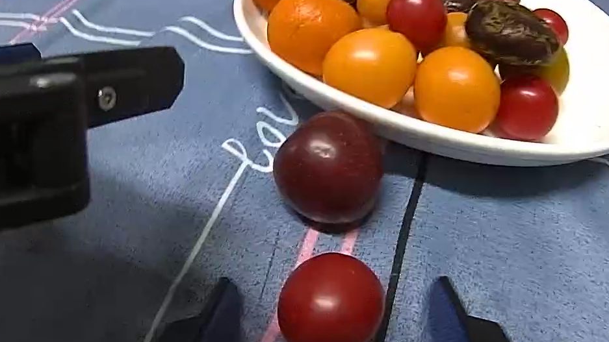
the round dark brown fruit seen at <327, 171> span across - 0.037 m
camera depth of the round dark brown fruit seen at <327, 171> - 0.129 m
